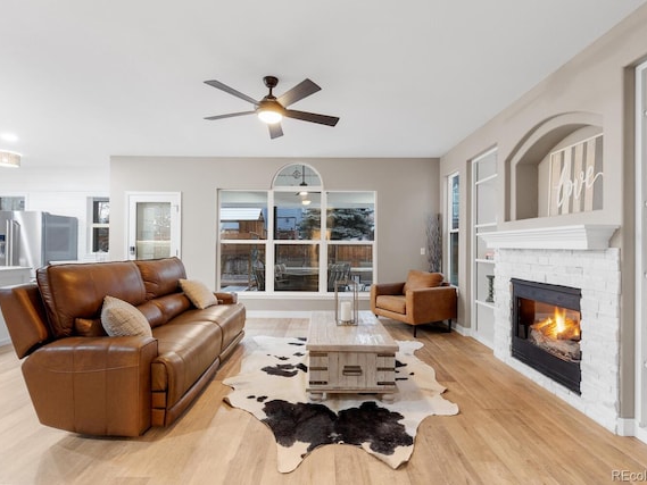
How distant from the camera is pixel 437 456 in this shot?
2109 millimetres

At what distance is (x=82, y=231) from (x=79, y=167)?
1242 mm

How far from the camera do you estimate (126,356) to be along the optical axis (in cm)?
218

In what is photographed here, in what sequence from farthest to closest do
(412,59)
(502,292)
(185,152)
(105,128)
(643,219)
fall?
(185,152)
(105,128)
(502,292)
(412,59)
(643,219)

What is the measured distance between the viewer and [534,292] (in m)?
3.35

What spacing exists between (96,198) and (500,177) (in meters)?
7.10

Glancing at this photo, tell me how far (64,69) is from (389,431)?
12.8ft

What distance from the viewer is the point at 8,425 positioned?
241cm

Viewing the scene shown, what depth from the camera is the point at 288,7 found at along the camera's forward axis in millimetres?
2266

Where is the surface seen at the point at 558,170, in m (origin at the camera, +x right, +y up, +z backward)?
(2.19, 0.67, -3.34)

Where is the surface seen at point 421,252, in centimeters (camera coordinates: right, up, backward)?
(167, -17, -612)

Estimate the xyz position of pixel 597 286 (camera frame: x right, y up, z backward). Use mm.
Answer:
(1974, -319, -2591)

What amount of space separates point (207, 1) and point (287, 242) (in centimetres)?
432

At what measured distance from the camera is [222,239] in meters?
6.27

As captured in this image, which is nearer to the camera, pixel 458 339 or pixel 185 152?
pixel 458 339

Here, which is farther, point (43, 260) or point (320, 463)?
point (43, 260)

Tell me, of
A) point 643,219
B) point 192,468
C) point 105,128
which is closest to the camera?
point 192,468

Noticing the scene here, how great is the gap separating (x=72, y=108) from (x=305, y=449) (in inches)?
168

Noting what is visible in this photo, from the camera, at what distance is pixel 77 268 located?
266 centimetres

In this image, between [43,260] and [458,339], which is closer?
[458,339]

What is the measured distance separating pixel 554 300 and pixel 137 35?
3.91 meters

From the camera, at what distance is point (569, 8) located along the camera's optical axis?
2.27 meters

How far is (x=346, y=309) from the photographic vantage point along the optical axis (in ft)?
11.2
